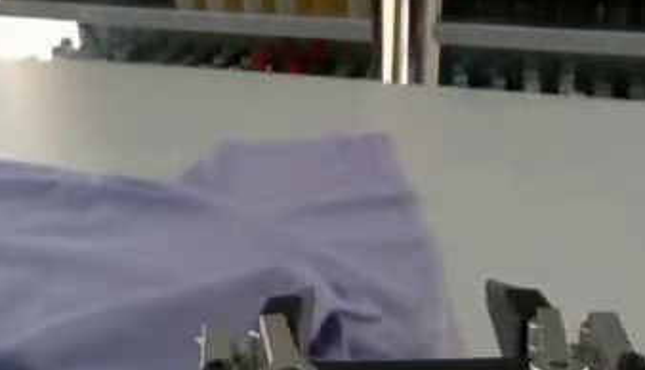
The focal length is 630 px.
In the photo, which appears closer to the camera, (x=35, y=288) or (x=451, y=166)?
(x=35, y=288)

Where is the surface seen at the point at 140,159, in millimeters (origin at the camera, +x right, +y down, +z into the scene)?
(-152, -22, 554)

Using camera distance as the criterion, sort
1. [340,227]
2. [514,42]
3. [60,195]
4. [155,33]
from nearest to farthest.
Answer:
[340,227] < [60,195] < [514,42] < [155,33]

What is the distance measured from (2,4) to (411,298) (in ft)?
4.470

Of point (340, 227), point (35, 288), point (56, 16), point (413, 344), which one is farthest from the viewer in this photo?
point (56, 16)

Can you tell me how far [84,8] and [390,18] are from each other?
67.0 centimetres

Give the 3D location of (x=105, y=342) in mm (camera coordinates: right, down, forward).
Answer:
(-112, 82, 347)

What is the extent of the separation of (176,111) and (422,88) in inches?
9.90

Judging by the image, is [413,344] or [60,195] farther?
[60,195]

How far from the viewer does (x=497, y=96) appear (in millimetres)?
638

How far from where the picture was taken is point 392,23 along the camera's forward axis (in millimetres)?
1058

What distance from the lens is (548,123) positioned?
578mm

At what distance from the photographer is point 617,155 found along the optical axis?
514mm

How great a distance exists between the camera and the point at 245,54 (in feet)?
4.881

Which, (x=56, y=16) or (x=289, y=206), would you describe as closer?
(x=289, y=206)

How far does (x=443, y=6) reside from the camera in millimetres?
1145

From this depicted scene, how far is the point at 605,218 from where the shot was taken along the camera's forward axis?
43.6 centimetres

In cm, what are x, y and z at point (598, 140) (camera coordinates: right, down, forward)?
(24.6, -4.0, 54.1)

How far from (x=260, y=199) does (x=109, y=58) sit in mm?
1120

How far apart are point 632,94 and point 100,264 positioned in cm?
109.8

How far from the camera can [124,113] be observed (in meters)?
0.641

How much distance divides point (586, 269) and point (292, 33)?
952 mm

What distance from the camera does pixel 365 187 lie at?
0.488 metres
